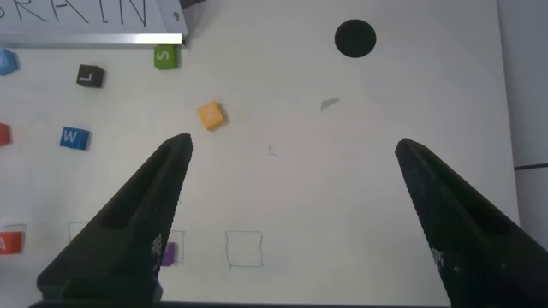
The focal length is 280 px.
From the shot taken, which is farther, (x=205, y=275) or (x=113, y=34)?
(x=113, y=34)

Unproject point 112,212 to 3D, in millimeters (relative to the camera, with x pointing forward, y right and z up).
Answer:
(81, -47, -16)

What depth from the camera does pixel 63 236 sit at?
0.398 m

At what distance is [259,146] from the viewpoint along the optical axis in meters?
0.393

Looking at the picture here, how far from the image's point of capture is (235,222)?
384 mm

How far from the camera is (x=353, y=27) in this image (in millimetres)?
399

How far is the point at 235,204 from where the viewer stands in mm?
386

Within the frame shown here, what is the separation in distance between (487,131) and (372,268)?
0.797 feet

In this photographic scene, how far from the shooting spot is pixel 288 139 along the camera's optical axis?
1.283 feet

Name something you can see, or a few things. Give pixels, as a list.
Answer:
- orange tile [3,133]

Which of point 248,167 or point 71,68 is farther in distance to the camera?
point 71,68

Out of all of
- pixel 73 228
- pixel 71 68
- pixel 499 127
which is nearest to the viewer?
pixel 499 127

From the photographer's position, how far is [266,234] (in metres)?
0.379

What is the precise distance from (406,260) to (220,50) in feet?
1.281

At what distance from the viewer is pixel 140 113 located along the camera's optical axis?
1.345ft

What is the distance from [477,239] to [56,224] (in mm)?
498

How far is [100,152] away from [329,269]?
36.7cm

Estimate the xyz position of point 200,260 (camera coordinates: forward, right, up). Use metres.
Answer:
(0.381, -0.098, -0.142)
